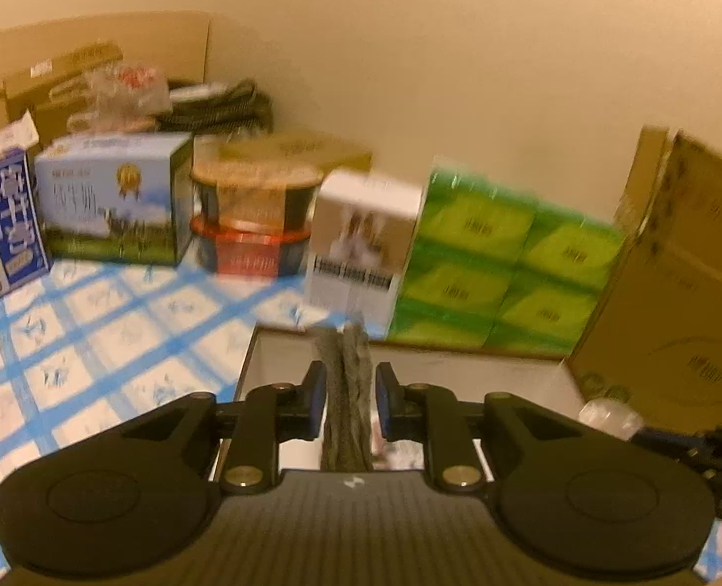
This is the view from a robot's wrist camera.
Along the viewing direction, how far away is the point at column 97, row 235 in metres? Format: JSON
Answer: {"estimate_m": 0.508}
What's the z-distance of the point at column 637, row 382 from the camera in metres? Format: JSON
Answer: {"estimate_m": 0.405}
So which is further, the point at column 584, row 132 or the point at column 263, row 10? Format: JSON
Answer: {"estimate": "point at column 263, row 10"}
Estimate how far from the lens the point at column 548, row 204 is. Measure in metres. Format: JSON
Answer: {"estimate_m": 0.398}
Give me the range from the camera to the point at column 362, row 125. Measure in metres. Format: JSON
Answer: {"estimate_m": 1.066}
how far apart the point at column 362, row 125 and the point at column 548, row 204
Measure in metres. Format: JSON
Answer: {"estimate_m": 0.814}
